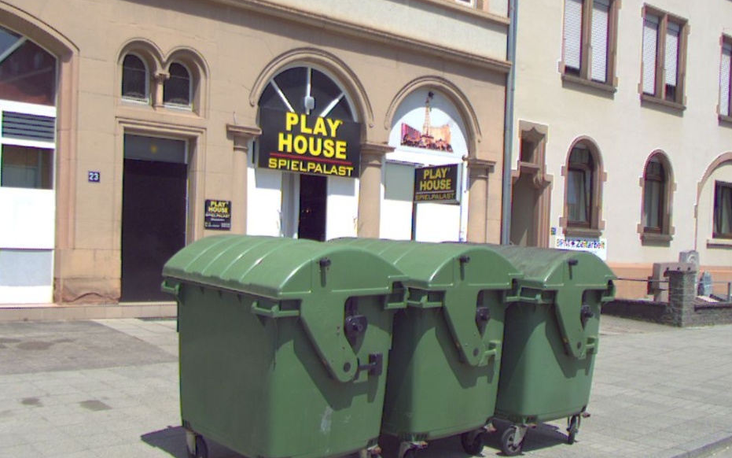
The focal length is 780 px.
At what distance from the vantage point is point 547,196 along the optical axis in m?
17.6

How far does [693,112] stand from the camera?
2132 cm

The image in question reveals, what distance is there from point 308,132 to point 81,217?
4.25m

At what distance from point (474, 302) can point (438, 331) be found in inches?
12.2

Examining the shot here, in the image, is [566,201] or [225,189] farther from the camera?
[566,201]

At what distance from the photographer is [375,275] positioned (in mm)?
4532

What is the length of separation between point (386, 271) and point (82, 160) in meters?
7.44

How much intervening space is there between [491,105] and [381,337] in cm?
1222

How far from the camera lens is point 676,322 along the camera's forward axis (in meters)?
15.6

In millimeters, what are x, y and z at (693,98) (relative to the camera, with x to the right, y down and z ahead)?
(8451, -3222, 21401)

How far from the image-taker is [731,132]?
74.4 feet

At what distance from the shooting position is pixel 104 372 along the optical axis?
7.36 meters

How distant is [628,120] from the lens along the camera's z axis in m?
19.5

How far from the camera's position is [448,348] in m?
5.01

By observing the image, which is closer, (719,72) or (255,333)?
(255,333)

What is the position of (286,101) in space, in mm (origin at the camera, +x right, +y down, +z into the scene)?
(-1355, -2063, 13174)

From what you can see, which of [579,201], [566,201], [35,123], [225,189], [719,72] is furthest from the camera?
[719,72]

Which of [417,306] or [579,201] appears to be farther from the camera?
[579,201]

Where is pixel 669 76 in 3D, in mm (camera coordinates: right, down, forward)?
(7696, -3719, 21010)

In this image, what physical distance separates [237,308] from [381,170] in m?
10.2

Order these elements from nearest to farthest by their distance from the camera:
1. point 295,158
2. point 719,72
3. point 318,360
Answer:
point 318,360, point 295,158, point 719,72

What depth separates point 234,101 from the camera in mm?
12338

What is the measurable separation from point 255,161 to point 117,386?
21.1ft
